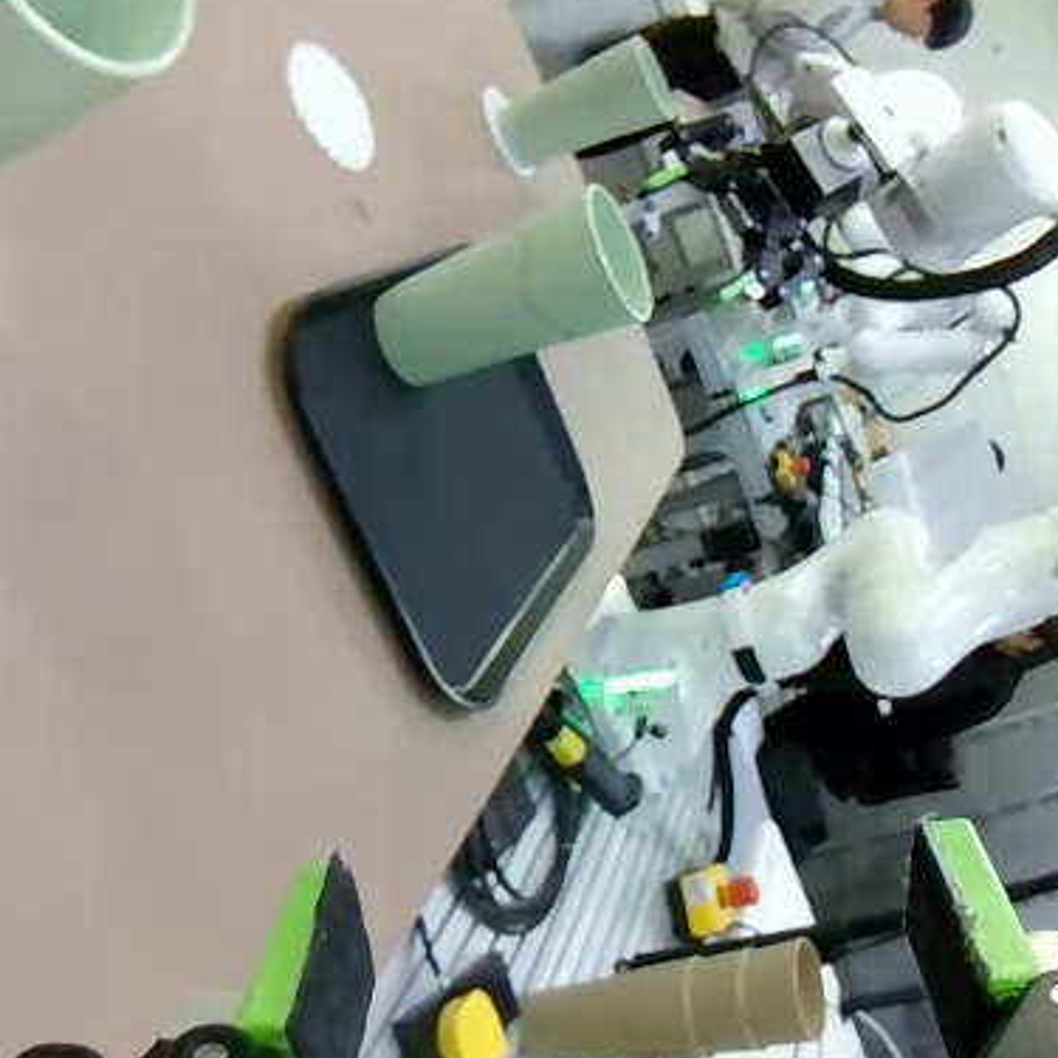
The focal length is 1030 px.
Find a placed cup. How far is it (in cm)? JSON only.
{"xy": [560, 277], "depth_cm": 56.8}
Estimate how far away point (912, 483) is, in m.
2.54
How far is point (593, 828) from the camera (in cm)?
102.3
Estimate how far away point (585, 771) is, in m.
0.97
